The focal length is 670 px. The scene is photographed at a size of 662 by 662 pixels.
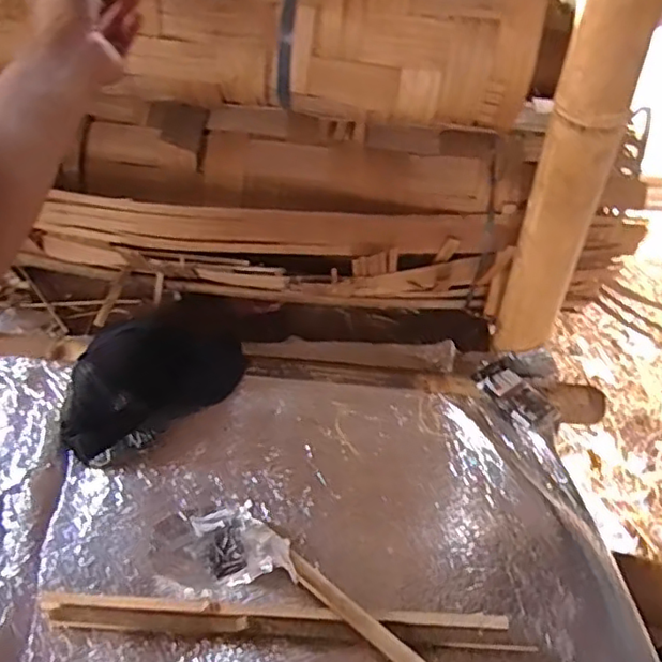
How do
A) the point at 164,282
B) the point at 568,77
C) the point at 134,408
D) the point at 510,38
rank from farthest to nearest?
1. the point at 164,282
2. the point at 134,408
3. the point at 510,38
4. the point at 568,77

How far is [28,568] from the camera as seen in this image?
2.584ft

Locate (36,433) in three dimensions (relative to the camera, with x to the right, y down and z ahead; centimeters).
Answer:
(-39.7, 13.8, 90.0)

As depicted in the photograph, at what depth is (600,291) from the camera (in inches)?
43.20

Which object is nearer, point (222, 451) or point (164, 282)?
point (222, 451)

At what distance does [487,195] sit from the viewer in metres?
0.995

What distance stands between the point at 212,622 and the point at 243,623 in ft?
0.128

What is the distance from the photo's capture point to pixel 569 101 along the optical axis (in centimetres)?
74.5

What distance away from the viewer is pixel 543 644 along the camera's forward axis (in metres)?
0.726

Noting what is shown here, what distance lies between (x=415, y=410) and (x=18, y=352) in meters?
0.607

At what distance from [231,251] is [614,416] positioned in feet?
4.569

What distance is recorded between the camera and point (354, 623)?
0.721 meters

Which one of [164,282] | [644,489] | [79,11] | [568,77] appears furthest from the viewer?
[644,489]

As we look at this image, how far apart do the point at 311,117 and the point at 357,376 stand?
38.9cm

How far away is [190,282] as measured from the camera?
1.025 meters

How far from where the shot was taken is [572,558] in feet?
2.611

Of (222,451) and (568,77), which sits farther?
(222,451)

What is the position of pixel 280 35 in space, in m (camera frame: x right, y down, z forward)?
(-0.064, -0.369, 0.834)

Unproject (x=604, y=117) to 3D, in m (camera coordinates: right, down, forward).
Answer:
(0.307, -0.239, 0.747)

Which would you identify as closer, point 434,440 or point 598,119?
point 598,119

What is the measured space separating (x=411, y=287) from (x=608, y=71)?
407 mm

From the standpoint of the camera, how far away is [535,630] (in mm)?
735

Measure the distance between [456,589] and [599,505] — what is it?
1.025 m
